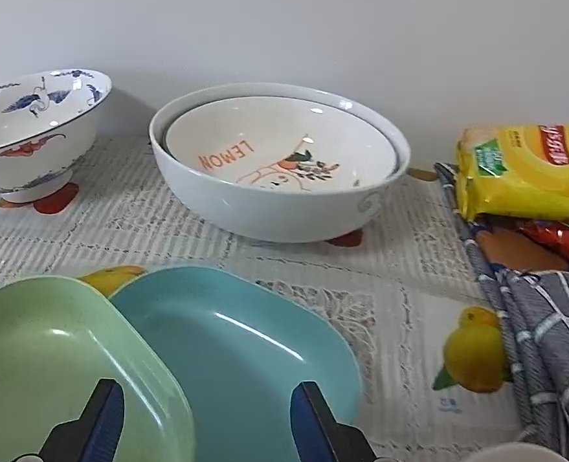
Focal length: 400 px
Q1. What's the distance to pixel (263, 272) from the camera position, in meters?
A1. Around 0.25 m

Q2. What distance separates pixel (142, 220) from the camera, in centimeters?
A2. Around 29 cm

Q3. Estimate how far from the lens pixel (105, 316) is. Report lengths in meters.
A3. Around 0.15 m

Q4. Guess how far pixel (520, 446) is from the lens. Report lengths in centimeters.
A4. Around 13 cm

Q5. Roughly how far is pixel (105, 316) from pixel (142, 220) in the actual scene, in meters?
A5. Around 0.15 m

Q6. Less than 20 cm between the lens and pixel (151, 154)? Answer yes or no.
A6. No

